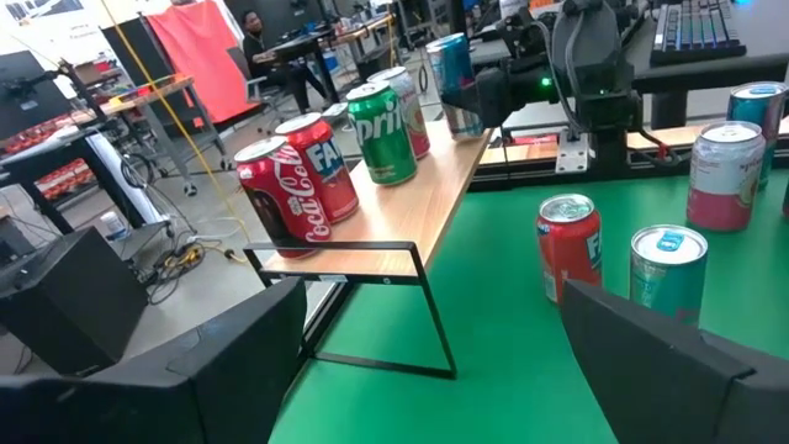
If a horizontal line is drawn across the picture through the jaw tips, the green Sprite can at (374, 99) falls above it.
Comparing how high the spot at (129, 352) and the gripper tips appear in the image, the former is lower.
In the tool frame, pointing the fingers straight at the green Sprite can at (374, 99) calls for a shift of 0.04 m to the left and 0.04 m up.
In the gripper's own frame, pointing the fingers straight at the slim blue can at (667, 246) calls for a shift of 0.21 m to the right and 0.07 m down.
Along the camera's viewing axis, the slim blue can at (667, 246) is 0.32 m out.
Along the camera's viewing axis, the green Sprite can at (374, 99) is 0.46 m out.
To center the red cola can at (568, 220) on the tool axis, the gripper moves 0.16 m to the right and 0.08 m down.
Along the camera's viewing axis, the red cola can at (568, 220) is 0.40 m out.
